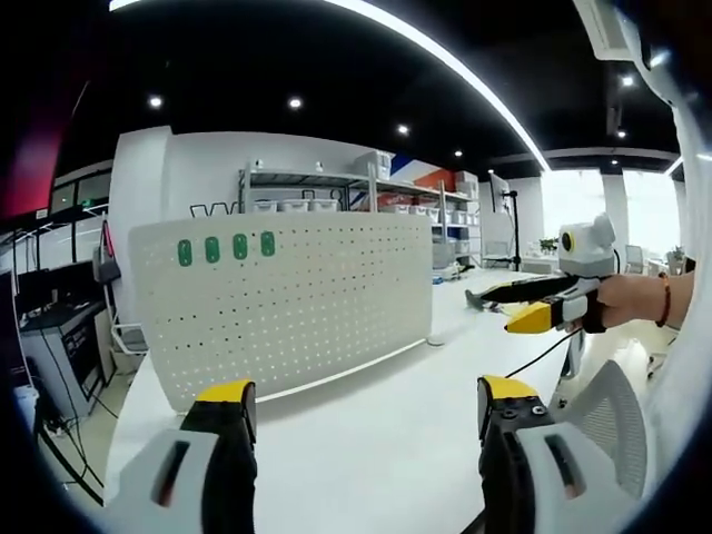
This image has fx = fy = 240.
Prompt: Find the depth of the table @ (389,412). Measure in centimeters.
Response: Roughly 37.9 centimeters.

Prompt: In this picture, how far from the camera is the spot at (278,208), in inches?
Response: Close to 87.7 inches.

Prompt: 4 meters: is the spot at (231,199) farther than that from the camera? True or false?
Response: False.

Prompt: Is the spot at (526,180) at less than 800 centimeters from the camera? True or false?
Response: True.

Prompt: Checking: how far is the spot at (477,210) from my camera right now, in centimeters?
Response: Depth: 462.5 centimeters.

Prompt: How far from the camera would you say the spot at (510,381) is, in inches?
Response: 3.6 inches from the camera.

